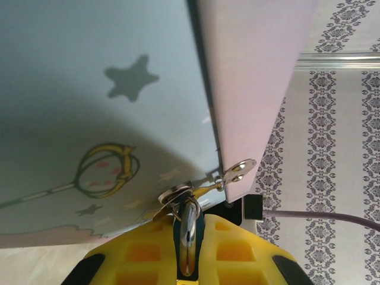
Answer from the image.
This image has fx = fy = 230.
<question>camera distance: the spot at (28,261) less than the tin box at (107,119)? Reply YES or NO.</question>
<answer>NO</answer>
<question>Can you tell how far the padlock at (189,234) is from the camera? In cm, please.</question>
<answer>6.3 centimetres</answer>
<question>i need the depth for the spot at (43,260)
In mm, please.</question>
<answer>155 millimetres</answer>
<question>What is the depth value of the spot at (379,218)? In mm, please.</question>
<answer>578 millimetres</answer>
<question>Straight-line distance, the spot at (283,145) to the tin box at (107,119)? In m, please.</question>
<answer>0.691 metres</answer>
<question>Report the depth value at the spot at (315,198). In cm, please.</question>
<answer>62.0 centimetres</answer>
